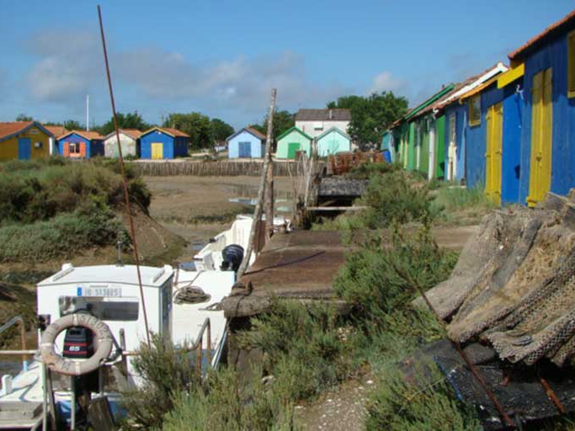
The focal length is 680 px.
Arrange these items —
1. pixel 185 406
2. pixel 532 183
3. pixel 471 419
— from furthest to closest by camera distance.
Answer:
pixel 532 183 > pixel 185 406 > pixel 471 419

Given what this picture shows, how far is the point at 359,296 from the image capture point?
6.83m

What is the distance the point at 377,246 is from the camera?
7.72 m

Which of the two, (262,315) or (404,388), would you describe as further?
(262,315)

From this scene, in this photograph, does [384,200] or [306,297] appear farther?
[384,200]

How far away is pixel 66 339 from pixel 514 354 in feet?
16.0

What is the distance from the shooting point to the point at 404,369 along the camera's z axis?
4769 millimetres

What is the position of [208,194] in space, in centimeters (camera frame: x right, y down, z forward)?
(-563, -147, 4826)

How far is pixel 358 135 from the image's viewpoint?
248 feet

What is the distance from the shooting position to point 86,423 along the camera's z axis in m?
7.01

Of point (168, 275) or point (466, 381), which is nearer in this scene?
point (466, 381)

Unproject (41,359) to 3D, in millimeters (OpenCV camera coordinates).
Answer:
(-2479, 1456, 6837)

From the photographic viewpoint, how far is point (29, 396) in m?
8.24

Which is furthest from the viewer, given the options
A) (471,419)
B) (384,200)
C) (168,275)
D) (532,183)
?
(384,200)

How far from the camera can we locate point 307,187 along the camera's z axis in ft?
59.9

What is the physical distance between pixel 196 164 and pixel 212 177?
2.09 m

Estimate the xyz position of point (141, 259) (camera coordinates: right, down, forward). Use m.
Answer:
(-5.31, 1.61, 24.74)

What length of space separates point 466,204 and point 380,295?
8.40 metres

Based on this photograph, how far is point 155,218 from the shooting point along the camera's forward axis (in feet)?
122

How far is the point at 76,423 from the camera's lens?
23.2ft

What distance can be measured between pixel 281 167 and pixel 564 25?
164 ft

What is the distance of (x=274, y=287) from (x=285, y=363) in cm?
174

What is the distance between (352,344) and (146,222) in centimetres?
2357
